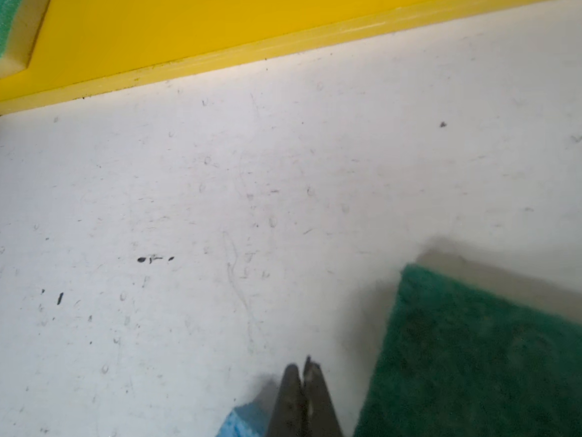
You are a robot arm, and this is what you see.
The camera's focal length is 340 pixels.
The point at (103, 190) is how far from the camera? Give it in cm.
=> 19.0cm
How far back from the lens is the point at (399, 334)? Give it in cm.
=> 10.1cm
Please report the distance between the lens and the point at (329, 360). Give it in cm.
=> 12.4cm
